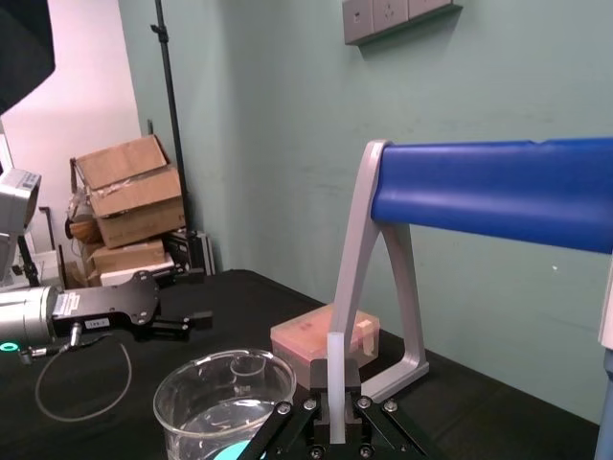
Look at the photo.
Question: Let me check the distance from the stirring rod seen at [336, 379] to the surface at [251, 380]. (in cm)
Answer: roughly 16.5 cm

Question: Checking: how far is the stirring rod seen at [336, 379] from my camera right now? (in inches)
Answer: roughly 6.0 in

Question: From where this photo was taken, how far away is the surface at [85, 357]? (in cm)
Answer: roughly 52.6 cm

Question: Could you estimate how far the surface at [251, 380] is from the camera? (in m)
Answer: roughly 0.297 m

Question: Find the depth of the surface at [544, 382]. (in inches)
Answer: roughly 25.7 in

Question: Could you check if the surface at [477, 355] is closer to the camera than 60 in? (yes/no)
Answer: yes

